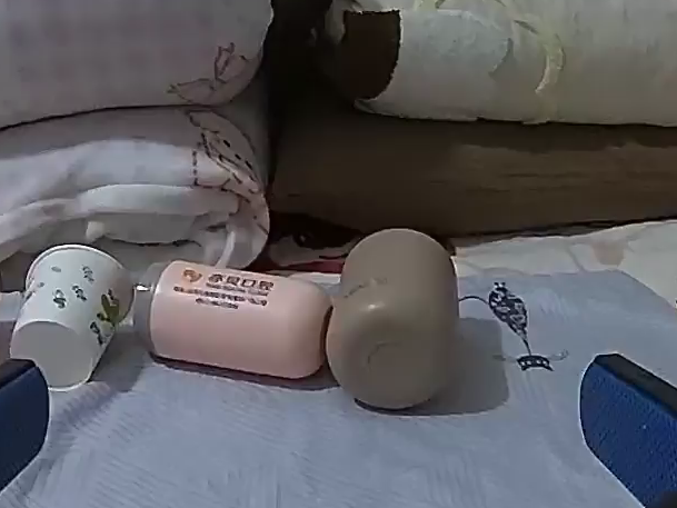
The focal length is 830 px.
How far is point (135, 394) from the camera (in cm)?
47.2
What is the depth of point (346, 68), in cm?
70.5
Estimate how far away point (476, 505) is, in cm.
37.5
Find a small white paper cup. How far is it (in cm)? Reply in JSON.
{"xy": [79, 291], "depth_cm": 48.3}
